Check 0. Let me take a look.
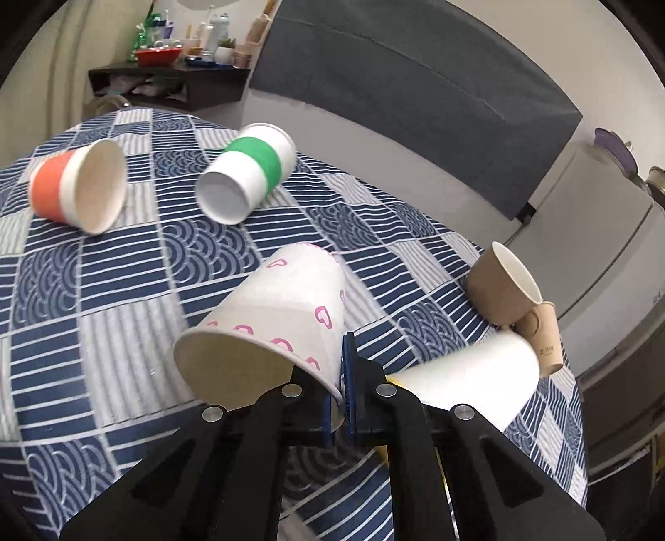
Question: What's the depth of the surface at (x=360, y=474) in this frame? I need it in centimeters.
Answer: Approx. 11.4 centimetres.

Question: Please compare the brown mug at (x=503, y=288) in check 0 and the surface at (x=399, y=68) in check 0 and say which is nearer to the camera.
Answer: The brown mug at (x=503, y=288) in check 0.

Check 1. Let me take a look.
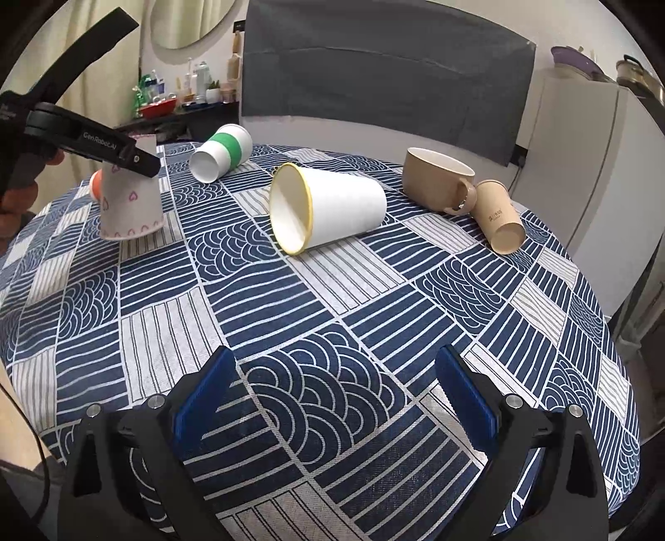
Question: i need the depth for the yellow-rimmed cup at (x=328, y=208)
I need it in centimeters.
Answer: Approx. 18.3 centimetres.

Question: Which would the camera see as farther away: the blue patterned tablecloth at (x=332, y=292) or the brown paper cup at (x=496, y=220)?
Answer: The brown paper cup.

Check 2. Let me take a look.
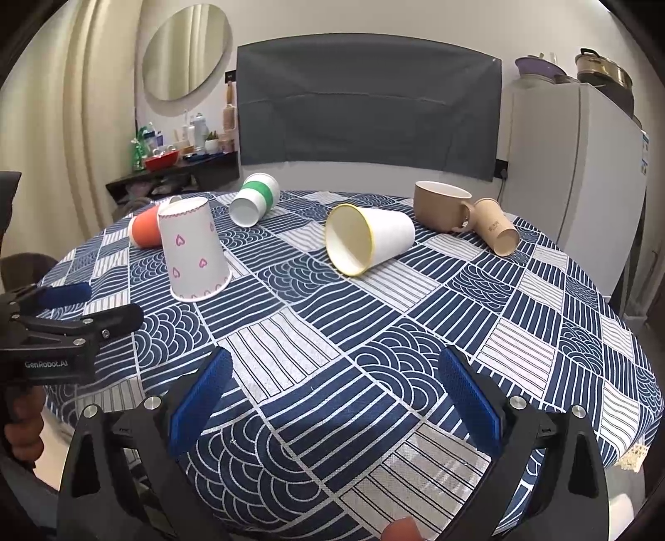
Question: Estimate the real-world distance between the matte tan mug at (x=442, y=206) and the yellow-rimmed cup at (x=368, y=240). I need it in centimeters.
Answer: Approx. 17.7 centimetres.

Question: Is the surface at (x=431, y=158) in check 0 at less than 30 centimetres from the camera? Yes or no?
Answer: No.

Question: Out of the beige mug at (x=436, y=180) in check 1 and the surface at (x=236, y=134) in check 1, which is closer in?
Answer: The beige mug at (x=436, y=180) in check 1.

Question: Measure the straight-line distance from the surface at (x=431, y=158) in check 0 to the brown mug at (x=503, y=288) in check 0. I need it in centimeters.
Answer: Approx. 71.6 centimetres.

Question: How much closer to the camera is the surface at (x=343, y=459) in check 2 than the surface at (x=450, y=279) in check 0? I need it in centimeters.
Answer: 18.5 centimetres.

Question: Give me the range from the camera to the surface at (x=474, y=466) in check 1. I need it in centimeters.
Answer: Approx. 9.6 centimetres.

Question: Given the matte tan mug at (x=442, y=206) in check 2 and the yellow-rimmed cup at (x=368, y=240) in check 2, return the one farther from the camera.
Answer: The matte tan mug.

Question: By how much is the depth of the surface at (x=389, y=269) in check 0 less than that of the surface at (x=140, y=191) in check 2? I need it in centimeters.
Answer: 63.8 centimetres.

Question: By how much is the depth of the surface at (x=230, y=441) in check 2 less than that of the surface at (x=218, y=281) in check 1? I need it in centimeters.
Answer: 6.3 centimetres.

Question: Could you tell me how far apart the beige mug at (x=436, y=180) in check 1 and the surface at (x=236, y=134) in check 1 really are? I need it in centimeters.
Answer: Approx. 29.0 centimetres.

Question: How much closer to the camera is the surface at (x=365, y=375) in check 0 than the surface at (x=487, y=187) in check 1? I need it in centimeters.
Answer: 18.7 centimetres.

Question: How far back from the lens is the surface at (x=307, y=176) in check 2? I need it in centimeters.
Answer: Approx. 105.9 centimetres.

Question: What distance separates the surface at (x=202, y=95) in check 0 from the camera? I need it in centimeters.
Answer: Approx. 55.2 centimetres.

